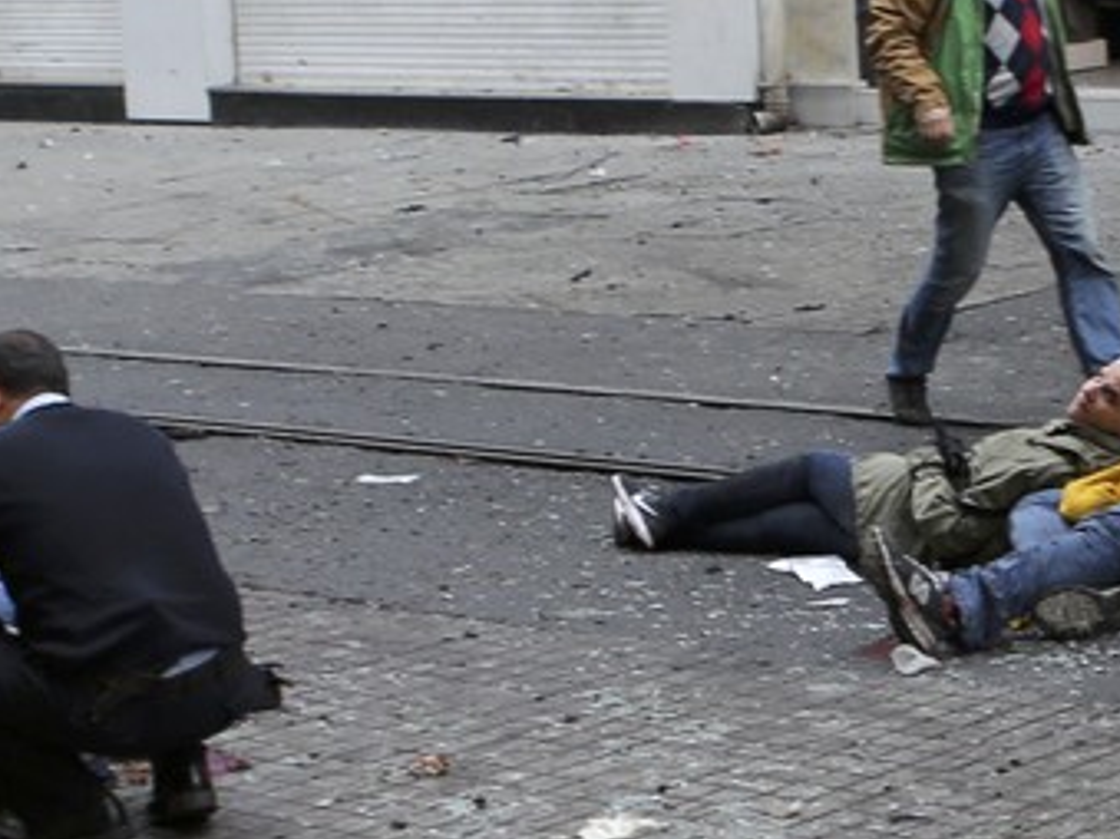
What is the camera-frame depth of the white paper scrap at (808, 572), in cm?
876.6
